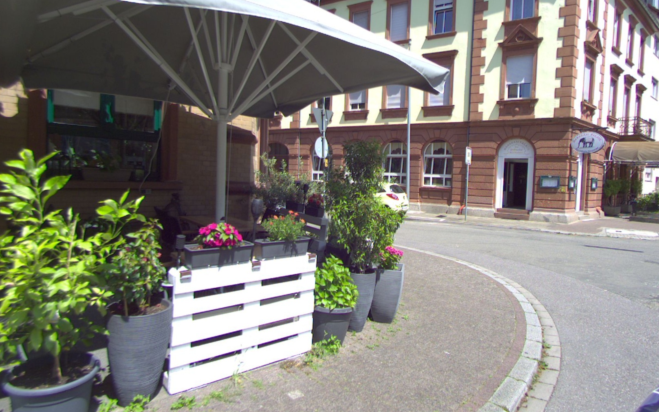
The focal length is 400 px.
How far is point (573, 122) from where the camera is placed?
53.0 feet

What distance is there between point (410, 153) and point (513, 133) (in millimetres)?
4765

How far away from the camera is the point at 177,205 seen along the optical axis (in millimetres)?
6014

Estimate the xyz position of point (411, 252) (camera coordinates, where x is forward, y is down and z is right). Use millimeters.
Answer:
(8950, 983, 1830)

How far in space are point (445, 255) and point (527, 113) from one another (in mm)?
11228

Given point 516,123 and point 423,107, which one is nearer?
point 516,123

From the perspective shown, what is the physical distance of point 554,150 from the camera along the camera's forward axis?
16.5 metres

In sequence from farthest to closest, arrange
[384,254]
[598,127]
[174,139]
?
[598,127] > [384,254] > [174,139]

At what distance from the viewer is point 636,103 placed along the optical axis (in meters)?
22.9

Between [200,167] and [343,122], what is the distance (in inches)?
654

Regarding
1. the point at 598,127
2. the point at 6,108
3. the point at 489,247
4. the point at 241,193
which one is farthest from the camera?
the point at 598,127

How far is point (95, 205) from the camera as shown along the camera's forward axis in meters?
5.50

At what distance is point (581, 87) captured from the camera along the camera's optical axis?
1655cm

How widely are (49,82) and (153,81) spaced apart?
118cm

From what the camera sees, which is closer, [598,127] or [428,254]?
[428,254]

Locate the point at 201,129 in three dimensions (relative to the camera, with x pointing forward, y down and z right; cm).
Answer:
(631, -114, -199)

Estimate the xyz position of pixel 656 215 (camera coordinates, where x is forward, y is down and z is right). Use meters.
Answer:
(17.17, 0.38, 14.19)

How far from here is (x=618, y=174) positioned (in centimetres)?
2109

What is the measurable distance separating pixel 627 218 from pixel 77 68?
2085 cm

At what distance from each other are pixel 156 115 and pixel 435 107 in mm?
15682

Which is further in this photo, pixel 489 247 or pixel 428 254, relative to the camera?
pixel 489 247

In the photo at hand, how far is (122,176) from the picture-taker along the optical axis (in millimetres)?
5616

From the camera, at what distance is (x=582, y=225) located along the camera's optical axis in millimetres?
15220
